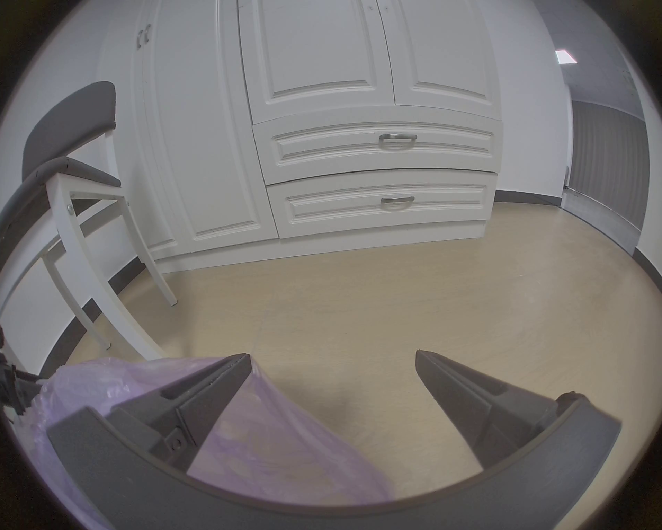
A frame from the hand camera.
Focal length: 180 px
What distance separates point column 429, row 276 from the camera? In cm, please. About 46.5 cm.
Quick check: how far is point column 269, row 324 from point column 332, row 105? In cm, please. About 57.9 cm.
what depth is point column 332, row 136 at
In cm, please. About 42.4 cm.
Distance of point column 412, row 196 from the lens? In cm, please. About 51.7 cm.
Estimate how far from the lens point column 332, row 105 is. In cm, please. About 37.9 cm.
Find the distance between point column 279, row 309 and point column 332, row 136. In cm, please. About 47.8 cm.
